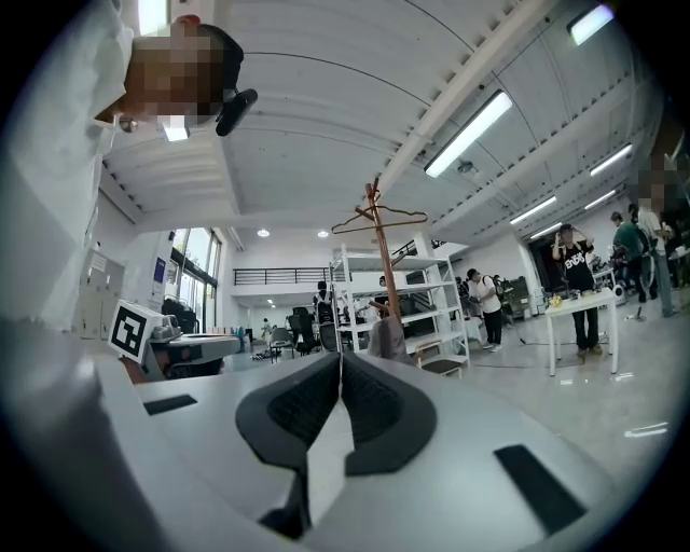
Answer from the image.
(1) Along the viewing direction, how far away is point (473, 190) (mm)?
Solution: 2332 mm
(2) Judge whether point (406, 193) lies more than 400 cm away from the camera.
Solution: No
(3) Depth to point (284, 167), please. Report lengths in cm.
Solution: 173.8 cm
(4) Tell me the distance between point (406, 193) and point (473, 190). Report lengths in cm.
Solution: 135.0 cm
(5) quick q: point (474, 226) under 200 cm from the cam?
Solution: No
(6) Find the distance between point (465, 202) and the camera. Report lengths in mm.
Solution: 2666 mm
